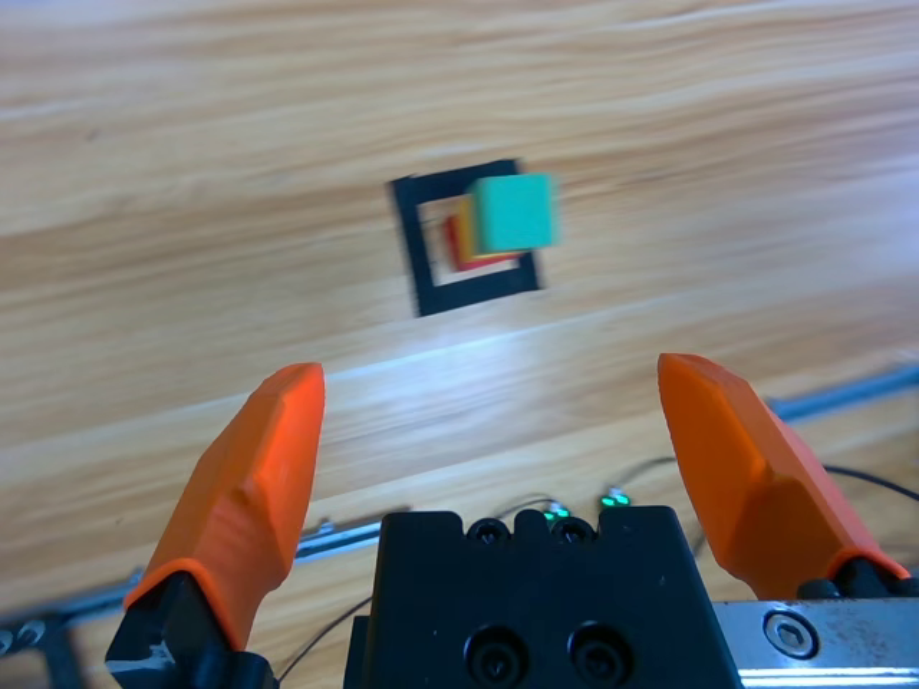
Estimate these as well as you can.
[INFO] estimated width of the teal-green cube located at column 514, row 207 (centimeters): 4.9
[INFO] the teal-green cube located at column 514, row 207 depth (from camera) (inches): 13.4
